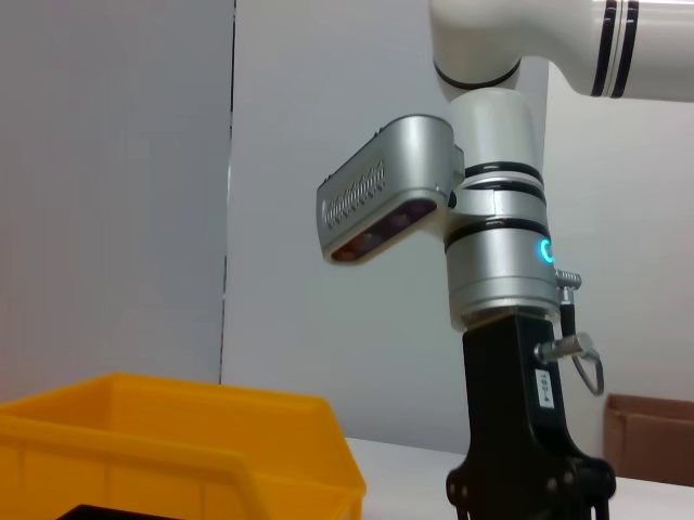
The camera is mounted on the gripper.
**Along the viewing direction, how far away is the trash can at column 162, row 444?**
Around 0.367 m.

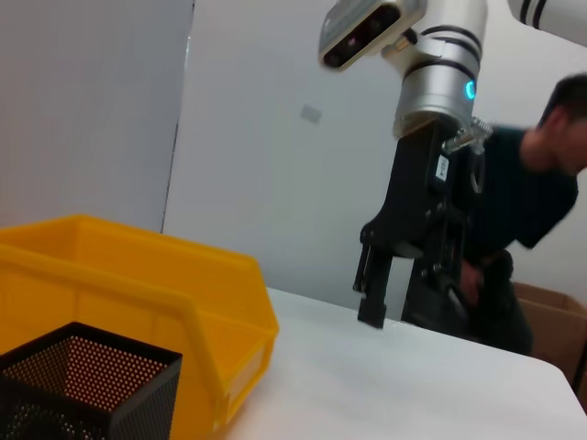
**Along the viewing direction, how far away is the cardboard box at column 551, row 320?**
Around 2.330 m.

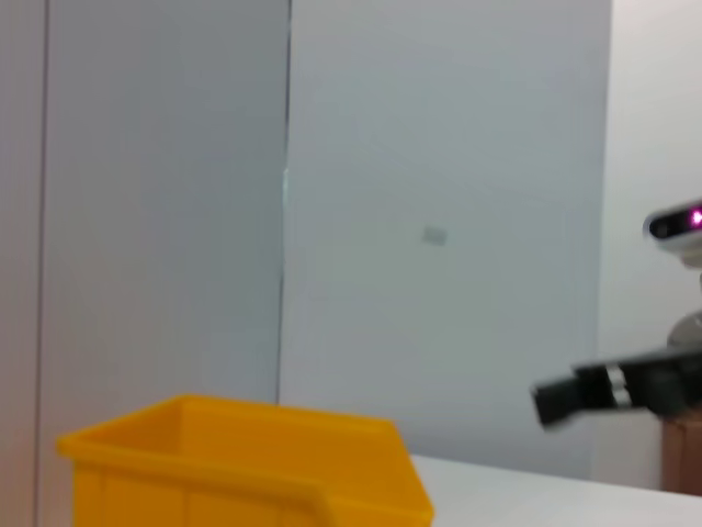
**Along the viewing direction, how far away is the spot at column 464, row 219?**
Around 0.833 m.

